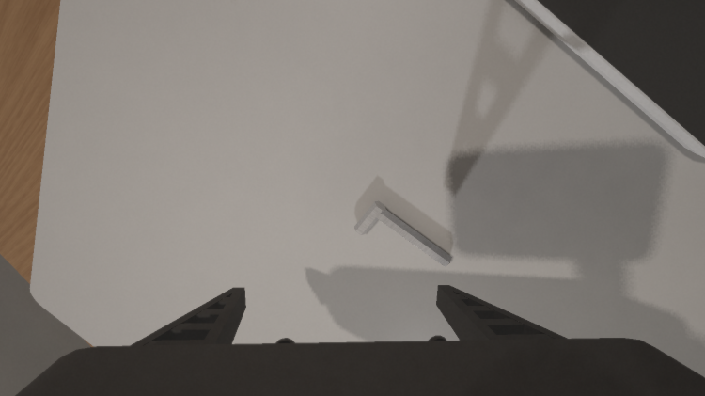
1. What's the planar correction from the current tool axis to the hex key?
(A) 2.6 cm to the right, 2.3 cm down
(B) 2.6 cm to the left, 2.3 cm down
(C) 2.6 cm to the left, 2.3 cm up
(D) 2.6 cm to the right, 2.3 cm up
D
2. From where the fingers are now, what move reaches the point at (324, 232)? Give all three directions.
0.6 cm to the left, 1.7 cm up, 3.3 cm forward
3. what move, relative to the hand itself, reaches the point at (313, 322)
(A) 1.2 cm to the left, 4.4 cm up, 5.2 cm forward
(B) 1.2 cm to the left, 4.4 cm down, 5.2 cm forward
B
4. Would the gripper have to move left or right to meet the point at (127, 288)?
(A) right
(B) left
B
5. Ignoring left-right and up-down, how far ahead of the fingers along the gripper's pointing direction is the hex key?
1.3 cm
